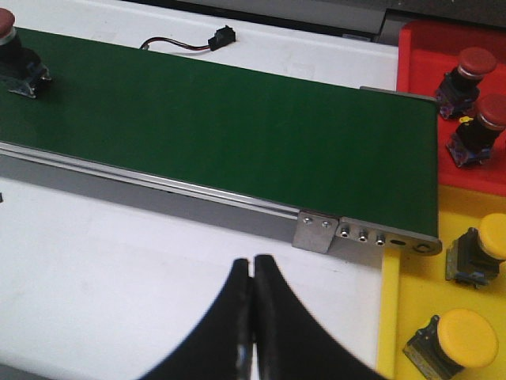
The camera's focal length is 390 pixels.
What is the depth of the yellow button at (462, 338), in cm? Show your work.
True span ~ 3.7 cm
Edges: (438, 338), (496, 338)
Apparent span = 496 - 438 = 58 px
Depth = focal length * true span / apparent span = 390 * 3.7 / 58 = 24.9 cm
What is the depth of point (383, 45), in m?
0.536
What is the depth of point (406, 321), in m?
0.336
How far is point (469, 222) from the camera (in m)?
0.386
